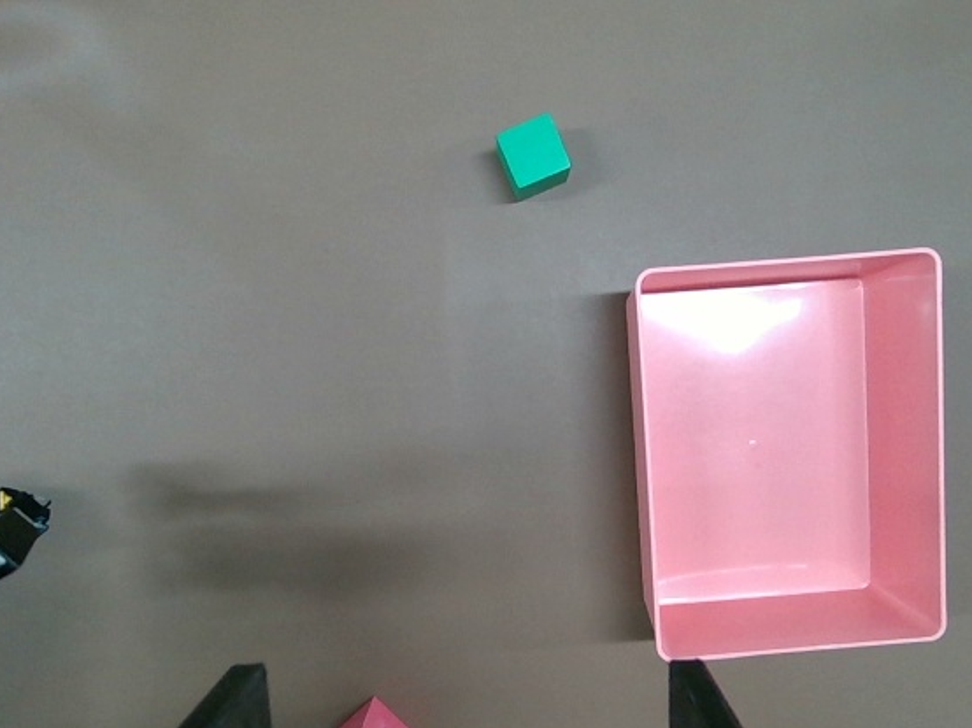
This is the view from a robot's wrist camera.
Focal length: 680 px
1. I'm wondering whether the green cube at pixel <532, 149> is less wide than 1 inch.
No
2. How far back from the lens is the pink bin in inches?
24.8 inches
